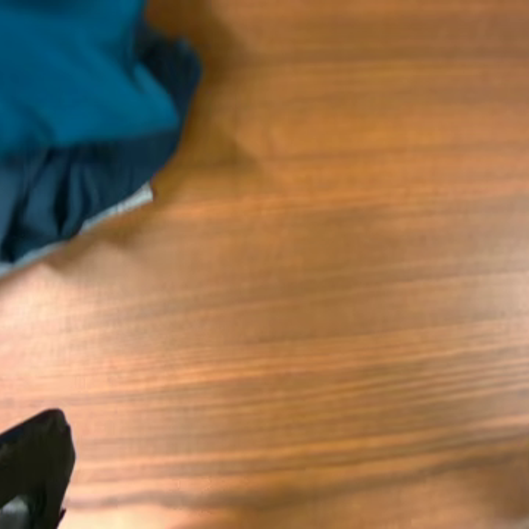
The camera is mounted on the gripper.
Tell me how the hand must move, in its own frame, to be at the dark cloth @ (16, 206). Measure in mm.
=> 203 millimetres left / 37 millimetres down / 246 millimetres forward
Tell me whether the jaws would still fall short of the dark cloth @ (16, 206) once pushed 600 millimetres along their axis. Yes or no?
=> no
